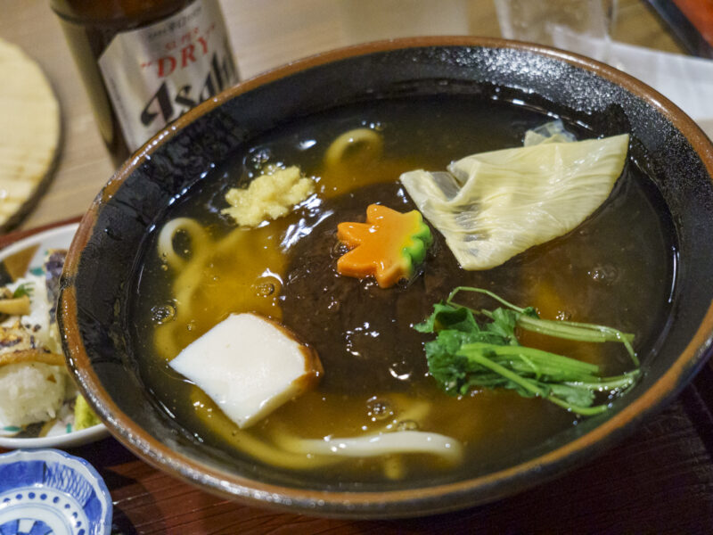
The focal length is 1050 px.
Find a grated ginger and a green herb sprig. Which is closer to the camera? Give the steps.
Grated ginger: pixel (268, 196), depth: about 38.6 cm
Green herb sprig: pixel (516, 361), depth: about 31.3 cm
Compare the depths: 31.3 < 38.6
Answer: green herb sprig
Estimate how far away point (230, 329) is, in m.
0.341
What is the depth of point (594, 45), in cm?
49.5
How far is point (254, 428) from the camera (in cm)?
32.4
